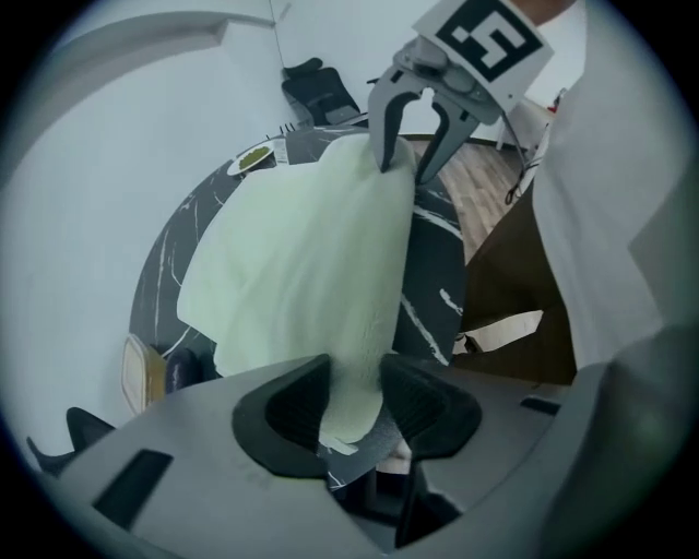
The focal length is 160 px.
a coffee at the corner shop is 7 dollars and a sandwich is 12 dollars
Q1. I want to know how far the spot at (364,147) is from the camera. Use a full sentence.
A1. Along the camera's viewing axis, the spot at (364,147) is 6.2 inches out.

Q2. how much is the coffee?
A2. 7 dollars

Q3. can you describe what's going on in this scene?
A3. a pale green cloth is spread over a dark round table, with one gripper at the near end and another at the far end. there's a plate with something green on it near the back of the table, and a black office chair further behind. the room has white walls and a wood-look floor.

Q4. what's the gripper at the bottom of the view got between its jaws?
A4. a pale green cloth

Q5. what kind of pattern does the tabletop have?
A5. white marble-like veins on black

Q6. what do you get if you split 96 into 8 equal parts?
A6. each part would be 12.

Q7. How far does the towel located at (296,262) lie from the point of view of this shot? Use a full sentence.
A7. Measured from the camera, the towel located at (296,262) is 5.2 inches away.

